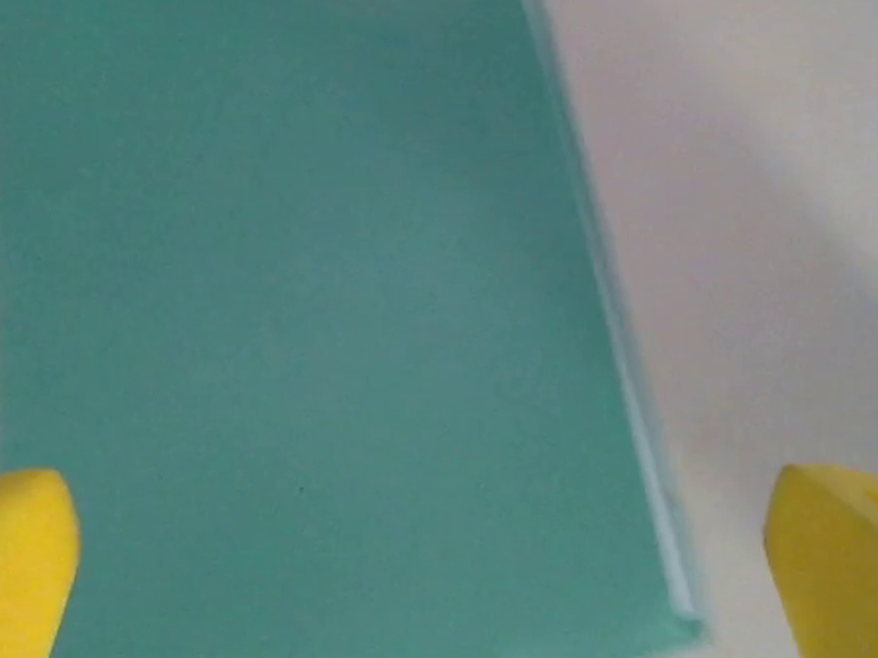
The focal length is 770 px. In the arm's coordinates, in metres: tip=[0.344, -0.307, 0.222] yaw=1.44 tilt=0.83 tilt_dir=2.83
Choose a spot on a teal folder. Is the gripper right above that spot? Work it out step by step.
Teal folder: at (308, 337)
Spot straight below the gripper: (316, 509)
Gap right in the picture ≈ -0.005 m
Gap up in the picture ≈ 0.063 m
Picture right, in the arm's axes = (cos(yaw), sin(yaw)) = (cos(1.44), sin(1.44)) = (0.130, 0.991)
Picture up, in the arm's axes = (-sin(yaw), cos(yaw)) = (-0.991, 0.130)
Move = gap right · picture right + gap up · picture up = -0.005 · (0.130, 0.991) + 0.063 · (-0.991, 0.130) = (-0.063, 0.003) m
Goal = tip + move = (0.344, -0.307) + (-0.063, 0.003) = (0.281, -0.304) m
Length of the move = √((-0.063)² + 0.003²) = 0.063 m
Lined up (within 0.02 m)? 0.063 ≥ 0.02, so no
